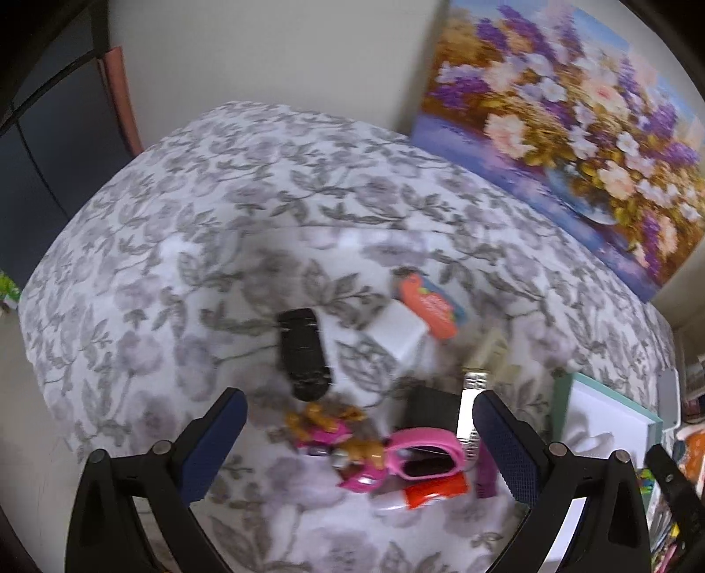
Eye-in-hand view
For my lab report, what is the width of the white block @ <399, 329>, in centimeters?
4.3 cm

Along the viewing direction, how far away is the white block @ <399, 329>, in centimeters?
22.0 cm

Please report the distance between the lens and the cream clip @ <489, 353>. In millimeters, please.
214 mm

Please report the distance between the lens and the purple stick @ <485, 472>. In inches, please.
7.3 in

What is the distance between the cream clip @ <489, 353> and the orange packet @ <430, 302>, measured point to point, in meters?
0.071 m

